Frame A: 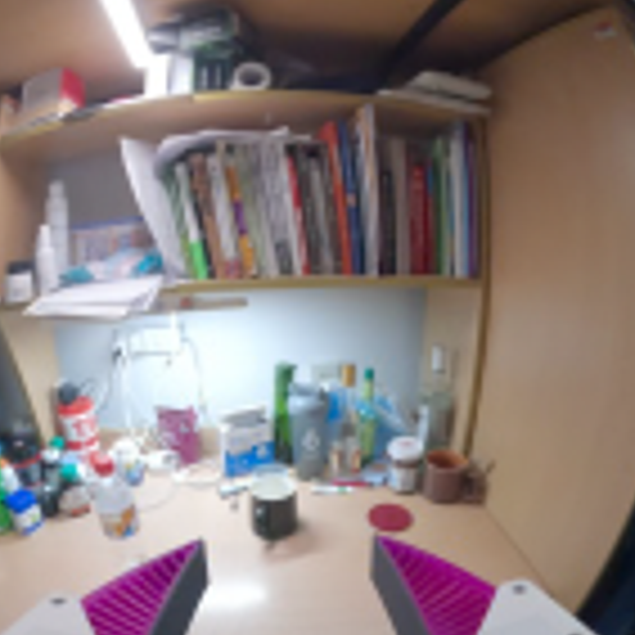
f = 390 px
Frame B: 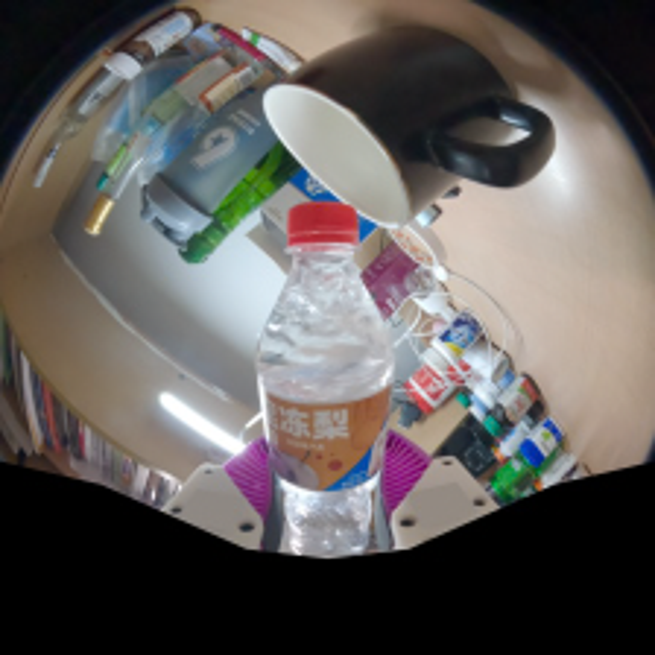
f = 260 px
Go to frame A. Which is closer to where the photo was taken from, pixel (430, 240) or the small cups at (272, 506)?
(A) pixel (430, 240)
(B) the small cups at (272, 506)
B

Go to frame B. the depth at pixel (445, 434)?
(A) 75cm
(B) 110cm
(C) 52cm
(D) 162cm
C

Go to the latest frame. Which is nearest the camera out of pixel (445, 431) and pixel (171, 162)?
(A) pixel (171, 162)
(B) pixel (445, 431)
A

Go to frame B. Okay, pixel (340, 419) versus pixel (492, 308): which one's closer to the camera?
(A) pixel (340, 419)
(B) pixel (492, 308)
A

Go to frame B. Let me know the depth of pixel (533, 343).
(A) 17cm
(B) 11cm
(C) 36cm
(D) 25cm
D

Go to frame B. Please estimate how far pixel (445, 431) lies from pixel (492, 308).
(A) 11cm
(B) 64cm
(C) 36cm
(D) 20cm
C

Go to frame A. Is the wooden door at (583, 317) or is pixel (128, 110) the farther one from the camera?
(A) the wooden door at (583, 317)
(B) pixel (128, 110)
B

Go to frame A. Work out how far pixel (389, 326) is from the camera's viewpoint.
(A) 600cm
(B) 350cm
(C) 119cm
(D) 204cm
C

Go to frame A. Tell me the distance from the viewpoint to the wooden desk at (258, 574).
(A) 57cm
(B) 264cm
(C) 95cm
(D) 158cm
A

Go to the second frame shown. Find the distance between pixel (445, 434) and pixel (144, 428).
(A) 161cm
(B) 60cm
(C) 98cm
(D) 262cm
B

